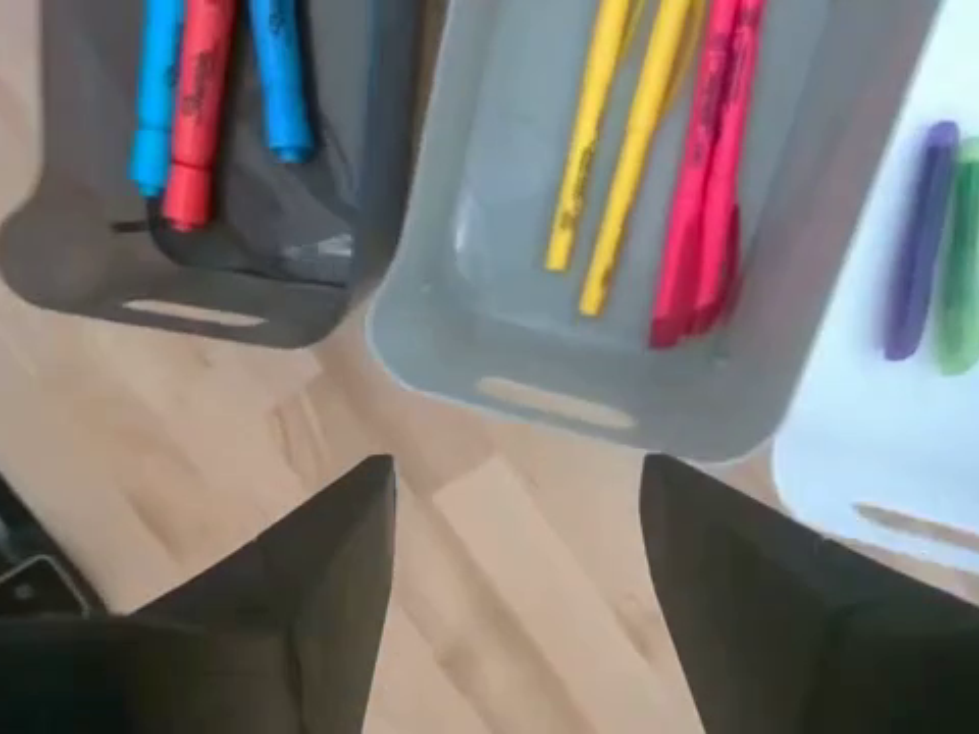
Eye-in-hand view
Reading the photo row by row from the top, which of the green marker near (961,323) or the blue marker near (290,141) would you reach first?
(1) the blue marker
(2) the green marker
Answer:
1
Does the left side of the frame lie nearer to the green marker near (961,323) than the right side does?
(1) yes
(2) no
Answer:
2
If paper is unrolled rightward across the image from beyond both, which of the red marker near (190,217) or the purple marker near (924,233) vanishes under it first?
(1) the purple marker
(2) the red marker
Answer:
2
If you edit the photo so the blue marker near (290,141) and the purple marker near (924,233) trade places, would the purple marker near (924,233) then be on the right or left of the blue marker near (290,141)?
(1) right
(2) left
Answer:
2
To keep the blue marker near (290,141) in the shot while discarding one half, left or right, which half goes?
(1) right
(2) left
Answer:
1
